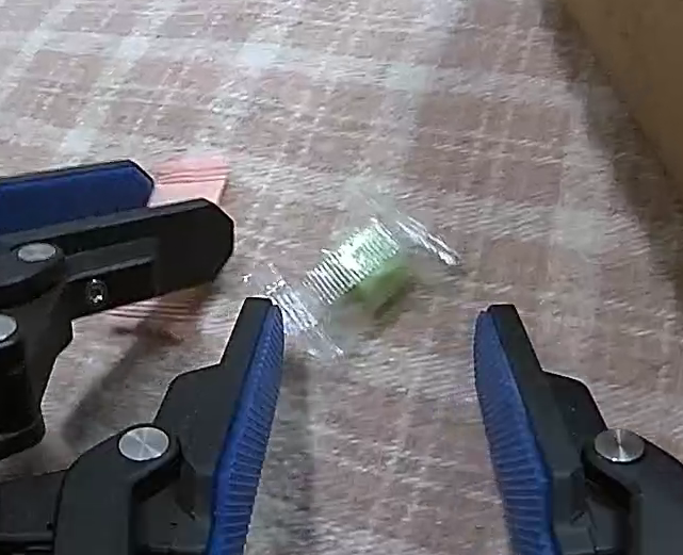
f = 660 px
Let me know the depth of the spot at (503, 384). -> 102 millimeters
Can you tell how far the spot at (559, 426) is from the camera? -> 87 millimeters
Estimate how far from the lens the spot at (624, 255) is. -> 128 millimeters
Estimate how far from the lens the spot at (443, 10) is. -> 171 millimeters
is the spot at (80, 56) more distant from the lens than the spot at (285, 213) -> yes
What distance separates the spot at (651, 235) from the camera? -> 128 millimeters
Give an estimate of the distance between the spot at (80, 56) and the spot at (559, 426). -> 187 millimeters
